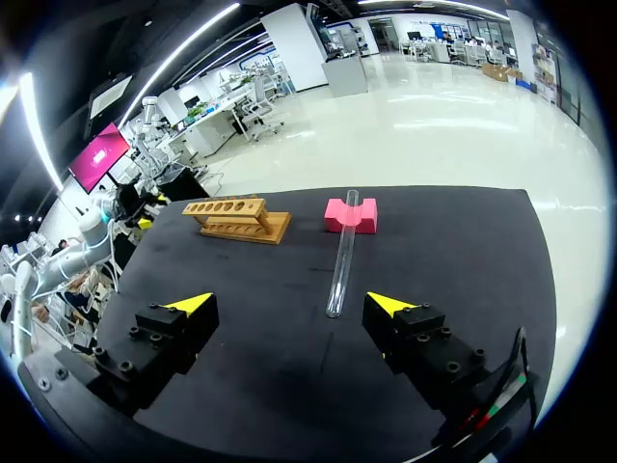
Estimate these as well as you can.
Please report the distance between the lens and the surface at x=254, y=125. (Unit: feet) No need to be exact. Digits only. 11
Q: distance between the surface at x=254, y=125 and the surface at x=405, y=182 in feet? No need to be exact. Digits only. 10
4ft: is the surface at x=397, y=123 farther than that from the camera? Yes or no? yes
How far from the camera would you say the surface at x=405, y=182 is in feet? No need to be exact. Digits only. 5
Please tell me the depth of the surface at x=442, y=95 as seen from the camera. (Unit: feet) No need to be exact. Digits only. 7
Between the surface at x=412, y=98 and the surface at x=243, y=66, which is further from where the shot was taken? surface at x=243, y=66
